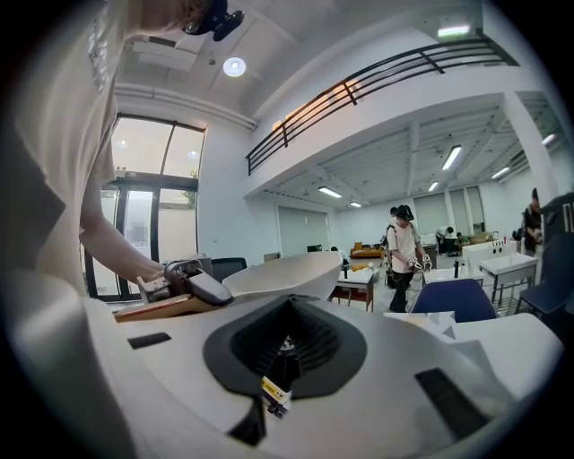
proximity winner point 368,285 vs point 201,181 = point 368,285
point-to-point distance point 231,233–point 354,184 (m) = 3.9
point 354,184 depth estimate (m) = 4.0
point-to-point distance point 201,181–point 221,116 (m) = 2.2
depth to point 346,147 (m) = 1.9
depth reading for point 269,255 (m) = 3.9
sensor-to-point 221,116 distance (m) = 3.1
